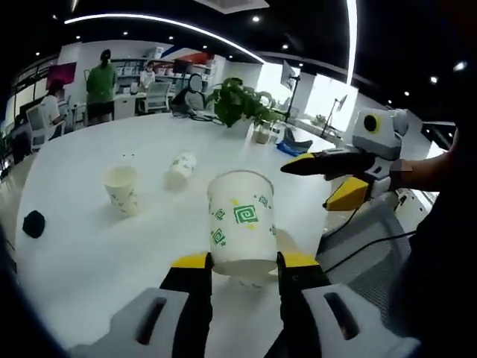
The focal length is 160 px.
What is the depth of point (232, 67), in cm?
564.3
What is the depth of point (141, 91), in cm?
263.9
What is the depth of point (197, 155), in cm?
54.2
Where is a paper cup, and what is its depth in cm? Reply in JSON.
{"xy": [241, 194], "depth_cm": 12.9}
